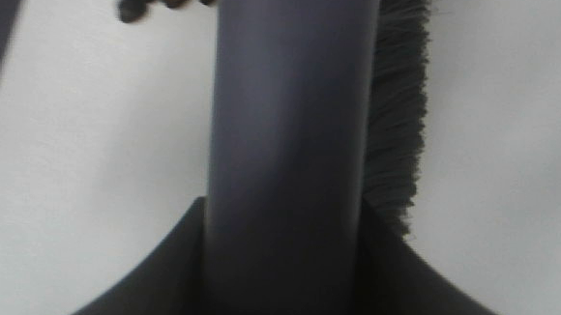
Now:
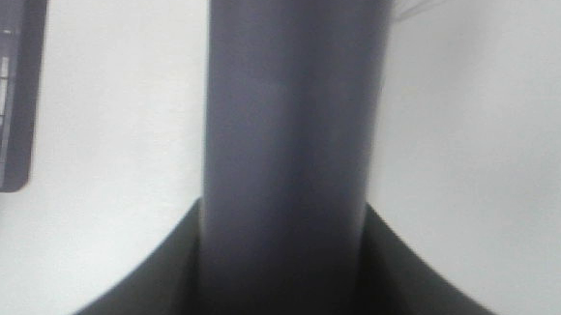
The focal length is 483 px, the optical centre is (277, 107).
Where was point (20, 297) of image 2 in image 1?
out of view
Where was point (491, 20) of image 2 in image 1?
[482, 253]
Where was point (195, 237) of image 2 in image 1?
on the gripper
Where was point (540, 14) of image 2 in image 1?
[532, 263]
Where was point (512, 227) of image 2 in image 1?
out of view
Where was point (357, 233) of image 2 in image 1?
on the gripper
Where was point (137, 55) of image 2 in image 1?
[51, 152]
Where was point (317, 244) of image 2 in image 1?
moved
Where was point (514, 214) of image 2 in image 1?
out of view
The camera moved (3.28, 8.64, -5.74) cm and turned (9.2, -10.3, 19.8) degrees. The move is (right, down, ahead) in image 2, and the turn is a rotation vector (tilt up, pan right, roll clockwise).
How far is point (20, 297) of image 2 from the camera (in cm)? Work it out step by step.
Same point in image 1: out of view, so can't triangulate
Estimated depth ~ 23.7 cm
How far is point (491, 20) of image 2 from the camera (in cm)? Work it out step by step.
Same point in image 1: (482, 253)
Lens distortion: small
Corrected for the turn = (482, 253) rotated by (-9.2, 10.3, -19.8) degrees = (669, 253)
Shift in y = 253 - 20 = 233 px
Pixels from centre = 253 - 107 = 146 px
Depth = (focal length * move down - pixels from centre * move ahead) / shift = (483 * 8.64 - 146 * (-5.74)) / 233 = (4173.12 - (-838.04)) / 233 = 5011.16 / 233 = 21.5 cm
